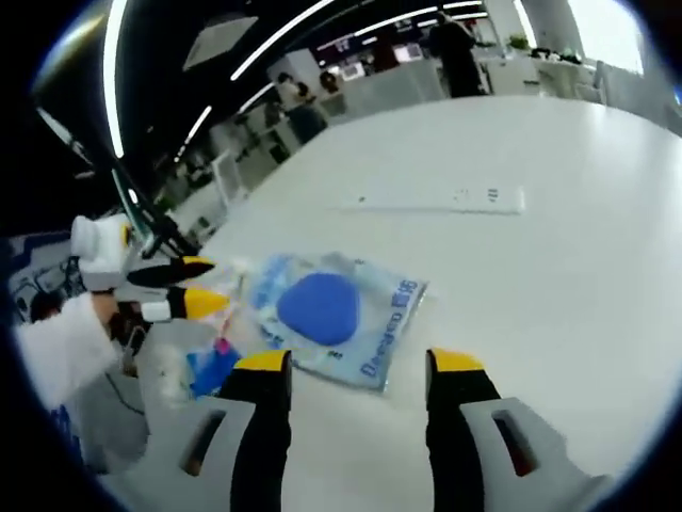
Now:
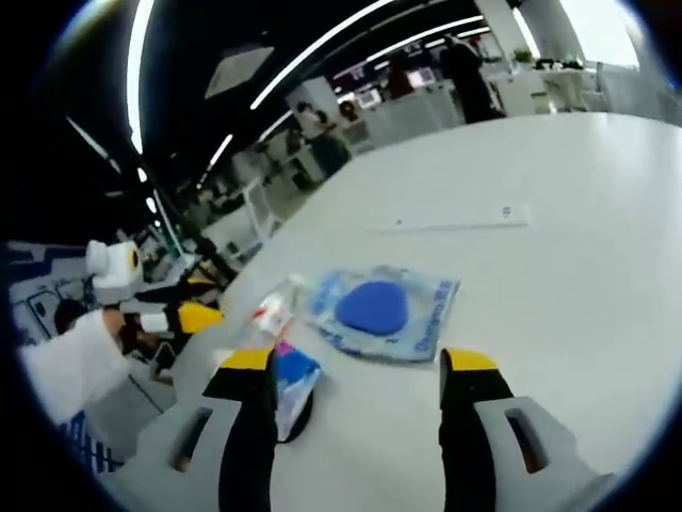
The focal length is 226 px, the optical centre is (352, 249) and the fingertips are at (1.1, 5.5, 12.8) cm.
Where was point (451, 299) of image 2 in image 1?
[413, 306]
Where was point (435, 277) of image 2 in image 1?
[395, 275]
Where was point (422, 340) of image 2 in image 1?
[371, 361]
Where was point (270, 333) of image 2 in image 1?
[213, 326]
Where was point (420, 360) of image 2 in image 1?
[367, 386]
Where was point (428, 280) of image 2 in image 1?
[386, 277]
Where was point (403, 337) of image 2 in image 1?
[349, 352]
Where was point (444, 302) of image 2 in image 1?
[404, 311]
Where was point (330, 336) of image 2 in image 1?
[270, 338]
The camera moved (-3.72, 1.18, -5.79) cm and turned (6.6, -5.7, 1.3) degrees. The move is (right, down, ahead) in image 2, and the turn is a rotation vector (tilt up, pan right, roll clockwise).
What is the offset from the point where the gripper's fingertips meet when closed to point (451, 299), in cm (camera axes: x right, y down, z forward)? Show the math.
Match in image 1: (413, 306)
Lens distortion: small
With the camera's turn undone = (413, 306) rotated by (-6.6, 5.7, -1.3) degrees = (442, 335)
Shift in y = 335 - 299 = 36 px
Pixels from centre = 335 - 249 = 86 px
Depth = (focal length · move down - pixels from centre · move ahead) / shift = (226 · 1.18 - 86 · (-5.79)) / 36 = (266.68 - (-497.94)) / 36 = 764.62 / 36 = 21.2 cm
Right of the camera ≈ 10.2 cm
Down from the camera ≈ 5.1 cm
Offset = (right, down, depth) - fingertips = (10.2, 5.1, 21.2) - (1.1, 5.5, 12.8) = (9.1, -0.4, 8.4) cm
Between the fingers? no
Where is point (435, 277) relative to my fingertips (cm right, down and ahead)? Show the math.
Match in image 1: (395, 275)
Lens distortion: too large to triangulate
Depth by eye ≈ 25.2 cm
Right of the camera ≈ 9.8 cm
Down from the camera ≈ 3.3 cm
Offset = (right, down, depth) - fingertips = (9.8, 3.3, 25.2) - (1.1, 5.5, 12.8) = (8.7, -2.2, 12.4) cm
Between the fingers? no
